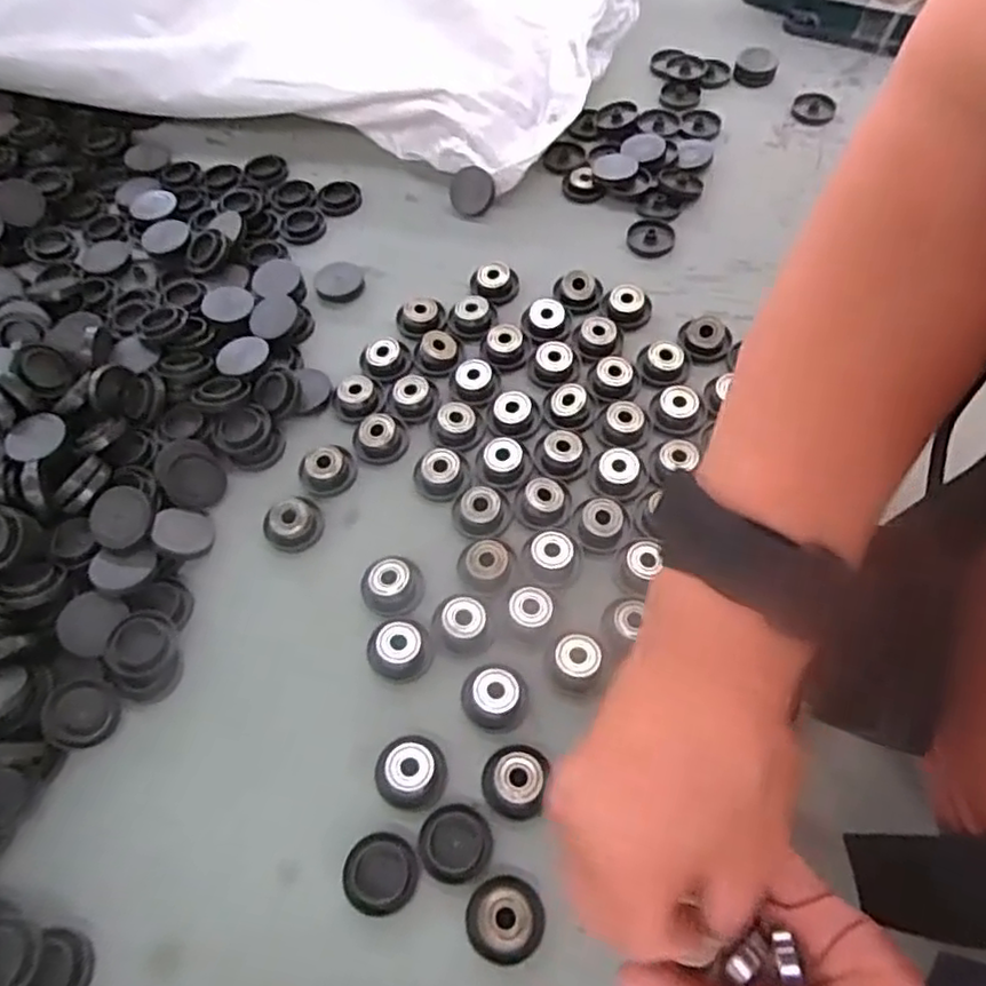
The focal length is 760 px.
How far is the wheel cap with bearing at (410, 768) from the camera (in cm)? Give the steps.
Edges: (410, 735), (410, 810)
True size ~ 3.4 cm
Apparent size = 810 - 735 = 75 px
Depth = focal length * true size / apparent size = 760 * 3.4 / 75 = 34.5 cm
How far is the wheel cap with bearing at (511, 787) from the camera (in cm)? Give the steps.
Edges: (517, 744), (517, 820)
True size ~ 3.4 cm
Apparent size = 820 - 744 = 76 px
Depth = focal length * true size / apparent size = 760 * 3.4 / 76 = 34.0 cm
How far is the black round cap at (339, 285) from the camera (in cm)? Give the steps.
Edges: (313, 282), (365, 282)
True size ~ 3.5 cm
Apparent size = 365 - 313 = 52 px
Depth = focal length * true size / apparent size = 760 * 3.5 / 52 = 51.2 cm
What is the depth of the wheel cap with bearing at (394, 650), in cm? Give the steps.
Edges: (366, 650), (429, 650)
True size ~ 3.1 cm
Apparent size = 429 - 366 = 63 px
Depth = focal length * true size / apparent size = 760 * 3.1 / 63 = 37.4 cm
